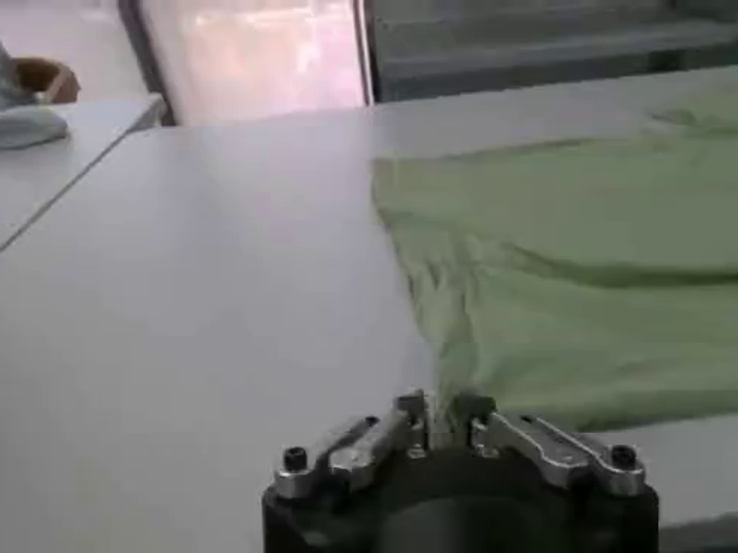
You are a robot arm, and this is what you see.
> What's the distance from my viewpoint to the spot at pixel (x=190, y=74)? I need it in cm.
170.6 cm
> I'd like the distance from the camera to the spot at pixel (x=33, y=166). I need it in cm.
60.7 cm
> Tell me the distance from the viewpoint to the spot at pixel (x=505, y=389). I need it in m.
0.239 m
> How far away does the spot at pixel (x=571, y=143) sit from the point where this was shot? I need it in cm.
48.5 cm
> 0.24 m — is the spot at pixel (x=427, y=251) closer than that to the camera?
no
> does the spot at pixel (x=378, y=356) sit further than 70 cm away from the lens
no
